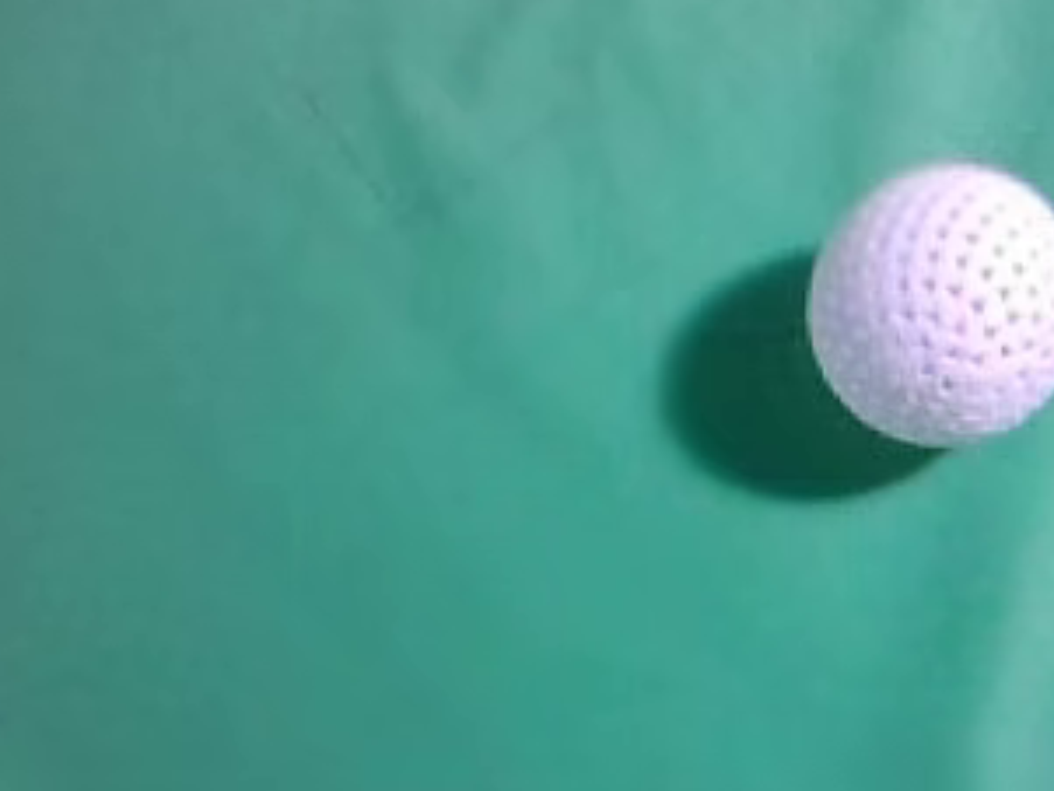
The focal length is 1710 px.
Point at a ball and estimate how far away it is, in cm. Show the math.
Position in the image: (954, 278)
Endpoints: (848, 406), (1048, 206)
Size in pixels = sqrt((1048 - 848)^2 + (406 - 206)^2) = 283 px
Physical size ≈ 4.0 cm
Depth = focal length * physical size / size in pixels = 1710 * 4.0 / 283 = 24.2 cm
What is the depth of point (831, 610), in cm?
27.5
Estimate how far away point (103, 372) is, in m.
0.285
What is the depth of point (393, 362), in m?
0.284
